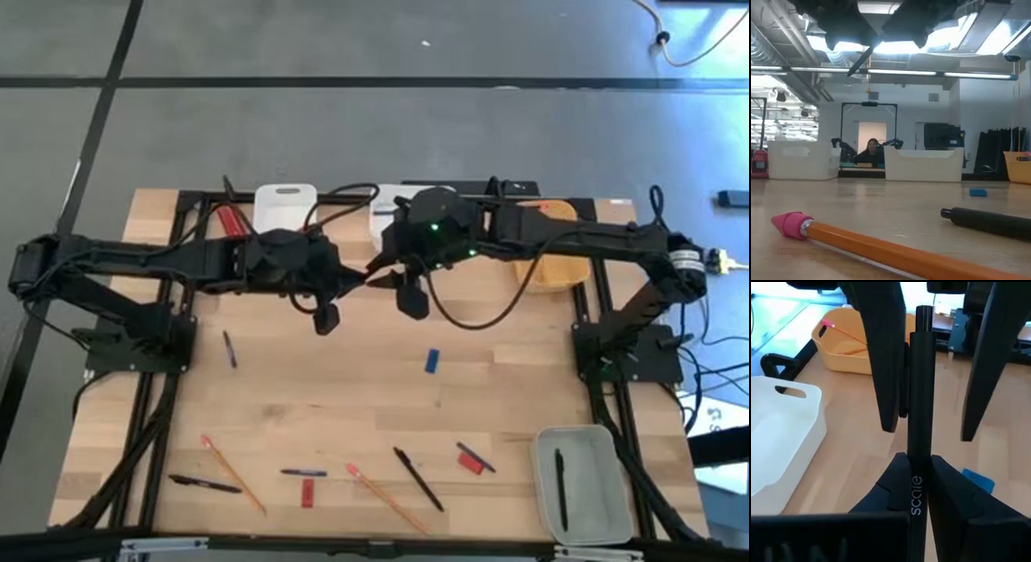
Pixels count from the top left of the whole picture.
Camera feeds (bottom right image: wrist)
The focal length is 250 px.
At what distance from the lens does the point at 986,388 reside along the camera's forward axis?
0.312 ft

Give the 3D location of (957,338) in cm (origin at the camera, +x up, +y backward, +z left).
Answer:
(19.5, -58.4, -15.6)

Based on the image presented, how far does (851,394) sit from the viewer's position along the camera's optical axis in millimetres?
502

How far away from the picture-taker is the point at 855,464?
395 mm

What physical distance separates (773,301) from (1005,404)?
9.524ft

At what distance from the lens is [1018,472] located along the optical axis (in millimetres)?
378

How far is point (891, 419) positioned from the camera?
0.346ft

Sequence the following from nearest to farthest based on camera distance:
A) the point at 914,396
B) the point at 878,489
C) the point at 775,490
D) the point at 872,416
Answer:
1. the point at 878,489
2. the point at 914,396
3. the point at 775,490
4. the point at 872,416

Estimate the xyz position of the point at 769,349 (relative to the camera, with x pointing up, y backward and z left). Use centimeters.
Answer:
(59.5, -208.8, 99.3)

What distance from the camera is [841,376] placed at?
1.768 ft

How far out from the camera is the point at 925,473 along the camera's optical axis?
0.313 ft

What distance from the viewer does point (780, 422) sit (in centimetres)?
45.0

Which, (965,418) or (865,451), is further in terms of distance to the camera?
(865,451)

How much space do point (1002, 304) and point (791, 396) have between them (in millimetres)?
397

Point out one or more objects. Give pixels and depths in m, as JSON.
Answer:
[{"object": "black pen", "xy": [920, 398], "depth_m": 0.097}]

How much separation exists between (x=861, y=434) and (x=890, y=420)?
0.33 m

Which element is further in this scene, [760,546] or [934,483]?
[934,483]

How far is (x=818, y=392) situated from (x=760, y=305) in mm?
2798
